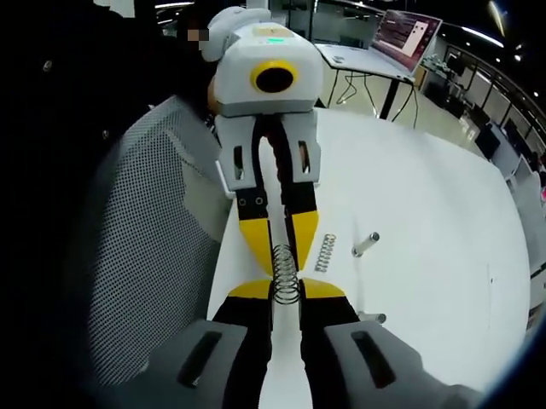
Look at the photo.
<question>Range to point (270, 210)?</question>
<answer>around 274 millimeters</answer>
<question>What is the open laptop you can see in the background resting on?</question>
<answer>On a table.</answer>
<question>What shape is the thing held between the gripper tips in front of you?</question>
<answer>It is a coil, wound into a spiral like a tube.</answer>
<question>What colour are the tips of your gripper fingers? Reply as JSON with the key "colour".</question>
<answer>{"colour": "yellow"}</answer>
